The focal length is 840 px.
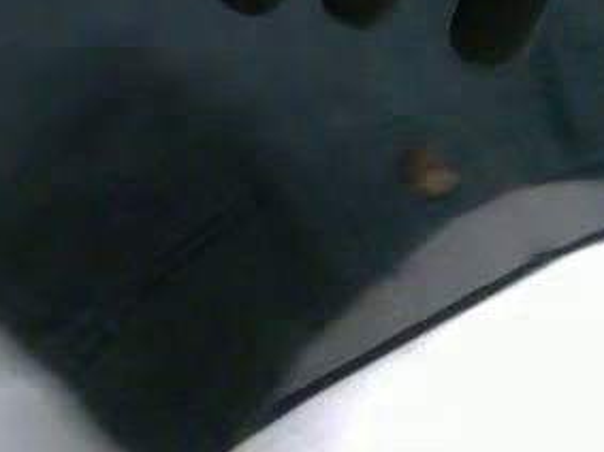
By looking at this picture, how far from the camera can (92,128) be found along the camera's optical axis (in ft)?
0.821

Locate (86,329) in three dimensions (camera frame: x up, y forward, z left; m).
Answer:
(-0.027, 0.216, 0.056)

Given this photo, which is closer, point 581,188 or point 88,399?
point 88,399

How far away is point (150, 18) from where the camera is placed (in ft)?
0.931

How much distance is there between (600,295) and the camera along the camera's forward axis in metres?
0.318

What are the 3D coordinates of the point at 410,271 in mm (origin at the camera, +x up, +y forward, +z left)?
(-14, 277, -34)

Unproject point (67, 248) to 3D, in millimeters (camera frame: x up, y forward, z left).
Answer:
(-6, 225, 64)

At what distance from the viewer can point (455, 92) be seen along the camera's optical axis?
344 mm

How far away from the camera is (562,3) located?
16.45 inches

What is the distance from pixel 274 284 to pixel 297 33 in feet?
0.367

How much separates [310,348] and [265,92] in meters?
0.094

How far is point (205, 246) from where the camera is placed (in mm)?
247

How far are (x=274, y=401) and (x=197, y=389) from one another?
2.2cm

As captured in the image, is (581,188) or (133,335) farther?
(581,188)

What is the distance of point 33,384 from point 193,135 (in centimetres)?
9.8

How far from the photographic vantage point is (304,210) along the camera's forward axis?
0.887 feet

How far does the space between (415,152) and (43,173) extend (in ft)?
0.452

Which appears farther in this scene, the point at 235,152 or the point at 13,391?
the point at 235,152

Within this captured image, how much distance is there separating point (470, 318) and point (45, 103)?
0.488 ft

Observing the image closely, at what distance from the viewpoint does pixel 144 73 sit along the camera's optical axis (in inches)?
10.64

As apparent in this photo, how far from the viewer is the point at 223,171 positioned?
0.264 metres
